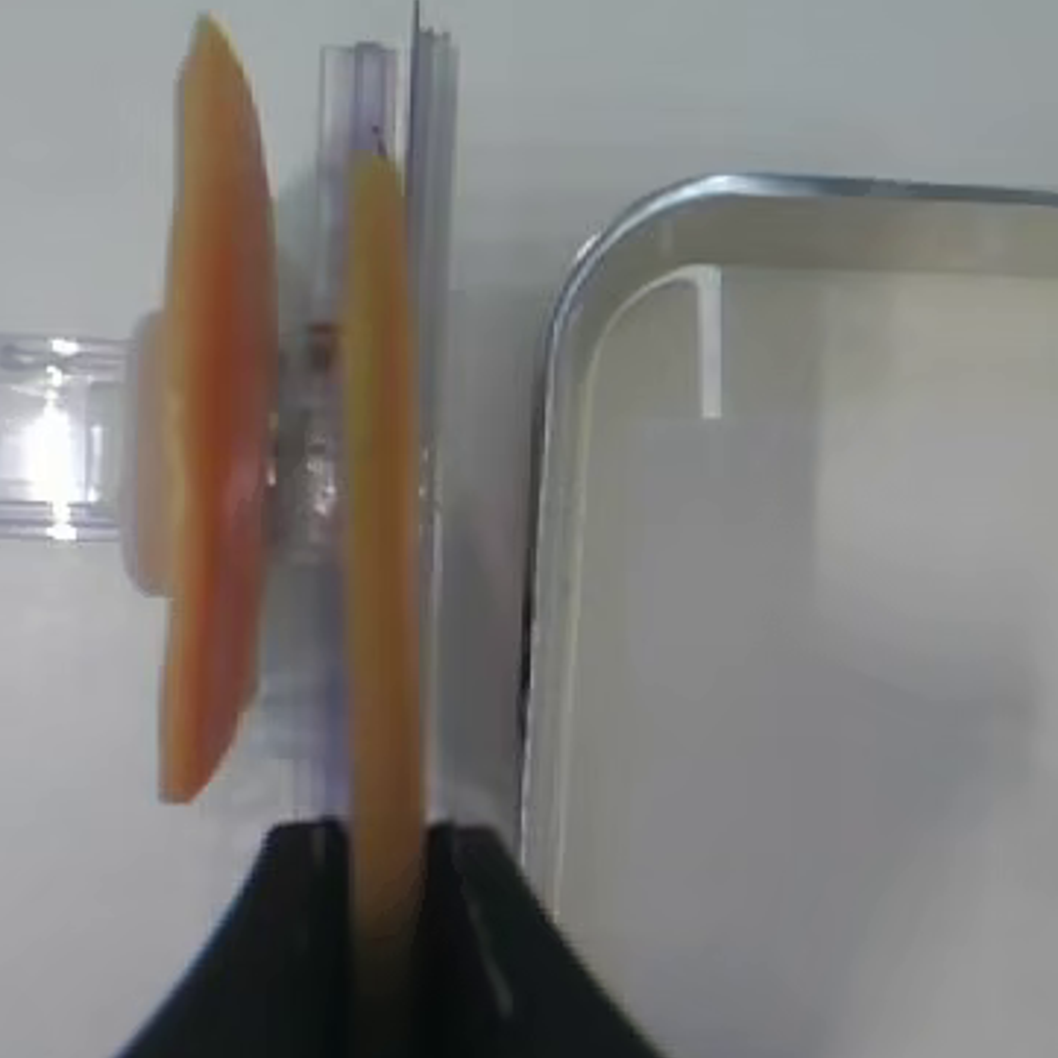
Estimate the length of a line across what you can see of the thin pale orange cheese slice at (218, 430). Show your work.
True size ≈ 7.9 cm
Edge pixels: (218, 27), (218, 766)
Size in pixels = 766 − 27 = 739 px
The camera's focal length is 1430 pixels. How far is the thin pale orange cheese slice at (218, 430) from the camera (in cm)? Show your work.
Distance from the camera = focal length × true size / size in pixels = 1430 × 7.9 / 739 = 15.3 cm
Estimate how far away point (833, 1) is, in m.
0.237
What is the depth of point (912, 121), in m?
0.239
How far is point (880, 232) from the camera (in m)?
0.232
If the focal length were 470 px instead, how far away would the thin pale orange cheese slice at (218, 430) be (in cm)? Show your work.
Distance from the camera = focal length × true size / size in pixels = 470 × 7.9 / 739 = 5.0 cm
